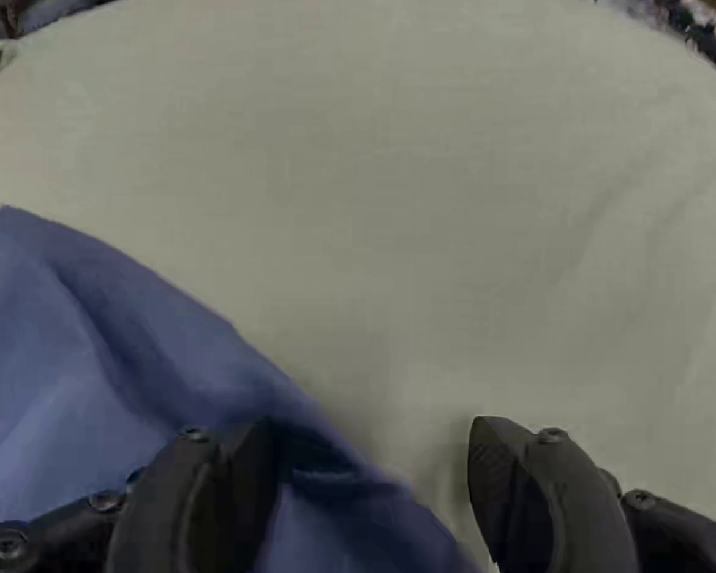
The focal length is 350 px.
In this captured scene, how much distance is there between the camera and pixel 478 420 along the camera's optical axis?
0.334ft

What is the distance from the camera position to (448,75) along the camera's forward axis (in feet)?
0.695

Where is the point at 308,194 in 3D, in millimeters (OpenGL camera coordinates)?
(-24, 43, -159)

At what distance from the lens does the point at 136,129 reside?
0.631 ft

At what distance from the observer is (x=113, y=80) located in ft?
0.778

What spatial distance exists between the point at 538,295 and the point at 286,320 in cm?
10.3

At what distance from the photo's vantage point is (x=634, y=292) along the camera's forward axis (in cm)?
13.2

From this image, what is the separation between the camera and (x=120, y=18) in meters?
0.361

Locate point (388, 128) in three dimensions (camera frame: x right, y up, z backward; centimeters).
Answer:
(1.7, 8.9, -18.2)

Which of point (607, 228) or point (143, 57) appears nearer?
point (607, 228)

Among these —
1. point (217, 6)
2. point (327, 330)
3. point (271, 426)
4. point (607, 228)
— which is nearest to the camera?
point (271, 426)

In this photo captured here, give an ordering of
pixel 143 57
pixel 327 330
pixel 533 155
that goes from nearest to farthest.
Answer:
1. pixel 327 330
2. pixel 533 155
3. pixel 143 57

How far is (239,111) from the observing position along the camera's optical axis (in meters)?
0.194

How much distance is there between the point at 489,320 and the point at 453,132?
0.113 m

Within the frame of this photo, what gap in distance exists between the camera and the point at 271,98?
0.199m

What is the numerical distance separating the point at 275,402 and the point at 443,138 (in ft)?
0.516

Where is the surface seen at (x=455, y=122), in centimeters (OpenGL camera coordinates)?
(5.7, 9.6, -18.5)

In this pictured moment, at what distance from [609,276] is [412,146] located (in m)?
0.120

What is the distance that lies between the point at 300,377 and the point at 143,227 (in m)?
0.111

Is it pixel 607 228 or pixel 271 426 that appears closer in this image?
pixel 271 426

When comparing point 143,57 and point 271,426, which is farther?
point 143,57

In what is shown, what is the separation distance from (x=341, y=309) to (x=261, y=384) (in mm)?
43

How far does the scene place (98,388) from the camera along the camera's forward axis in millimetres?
107
